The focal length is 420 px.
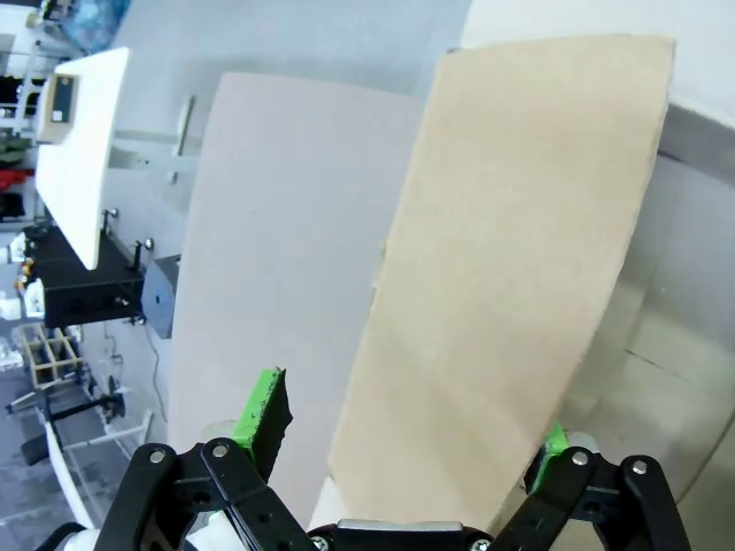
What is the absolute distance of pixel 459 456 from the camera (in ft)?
0.501

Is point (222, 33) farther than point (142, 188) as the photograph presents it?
No

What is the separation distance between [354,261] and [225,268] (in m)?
0.188

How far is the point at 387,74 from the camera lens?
51.64 inches

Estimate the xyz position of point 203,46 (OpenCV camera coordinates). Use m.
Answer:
(-0.927, -1.328, 1.968)

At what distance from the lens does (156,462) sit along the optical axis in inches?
3.73

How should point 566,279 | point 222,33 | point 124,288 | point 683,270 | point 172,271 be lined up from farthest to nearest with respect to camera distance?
point 124,288, point 222,33, point 172,271, point 683,270, point 566,279

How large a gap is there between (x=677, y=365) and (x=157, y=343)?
270.6 cm

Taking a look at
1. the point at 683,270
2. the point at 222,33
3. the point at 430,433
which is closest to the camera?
the point at 430,433

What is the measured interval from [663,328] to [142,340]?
9.561 ft

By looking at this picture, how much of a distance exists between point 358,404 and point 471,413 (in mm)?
84

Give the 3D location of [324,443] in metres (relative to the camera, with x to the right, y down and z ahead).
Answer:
(-0.043, 0.161, 0.392)

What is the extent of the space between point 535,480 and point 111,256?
9.659 ft

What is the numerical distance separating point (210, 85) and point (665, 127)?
7.329 feet

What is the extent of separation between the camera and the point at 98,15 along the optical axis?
275.1 cm

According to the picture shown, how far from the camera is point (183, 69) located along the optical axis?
6.897 feet

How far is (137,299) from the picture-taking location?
2.290 m

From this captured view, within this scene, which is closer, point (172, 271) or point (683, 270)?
point (683, 270)

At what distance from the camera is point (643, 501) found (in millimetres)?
79

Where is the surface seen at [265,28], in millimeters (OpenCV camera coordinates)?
(-477, -1184, 1659)

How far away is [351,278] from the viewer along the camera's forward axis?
1.164 ft

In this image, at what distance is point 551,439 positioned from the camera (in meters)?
0.108

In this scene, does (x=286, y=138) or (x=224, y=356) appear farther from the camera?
(x=224, y=356)
